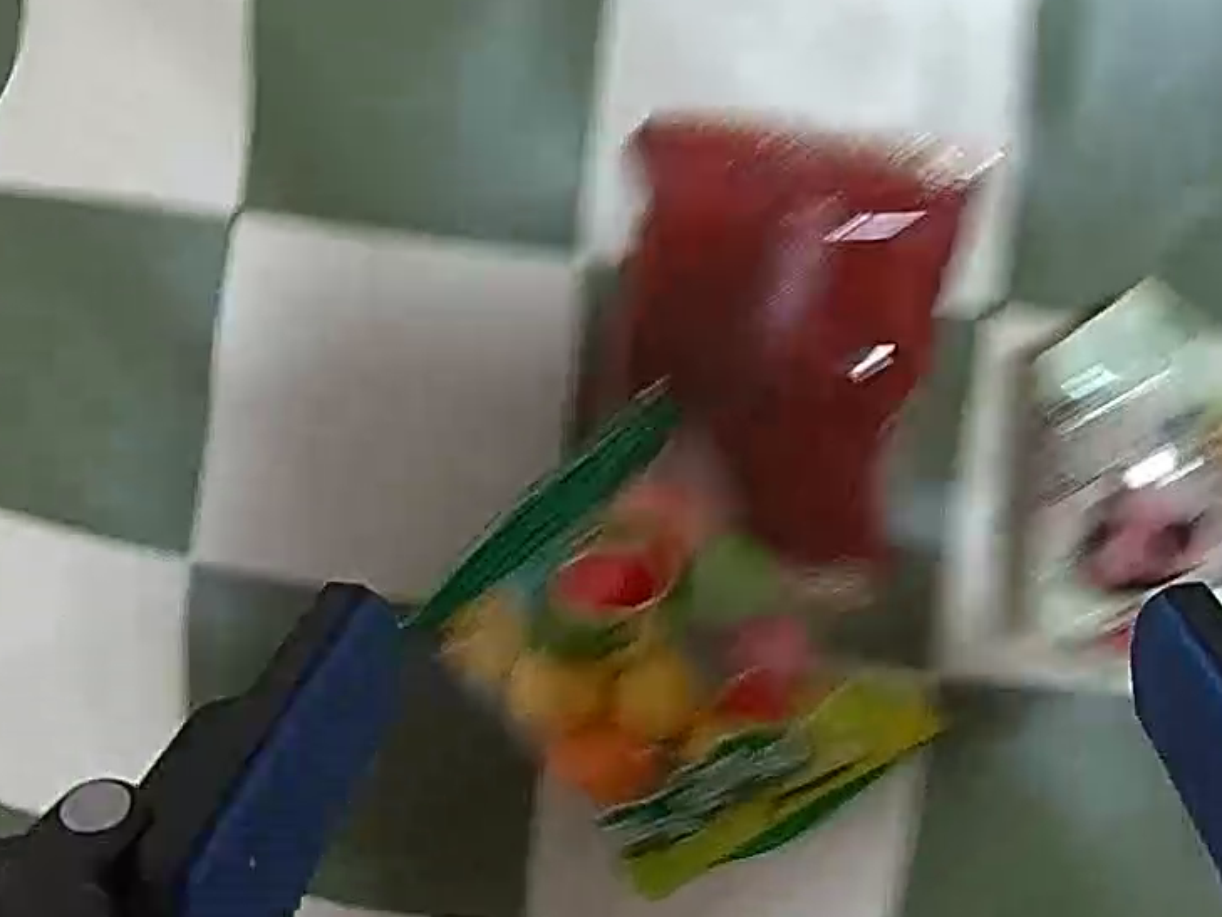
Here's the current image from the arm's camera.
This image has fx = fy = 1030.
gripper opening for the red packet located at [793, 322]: 6 centimetres
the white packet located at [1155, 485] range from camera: 18 centimetres
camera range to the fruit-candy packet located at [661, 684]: 18 centimetres
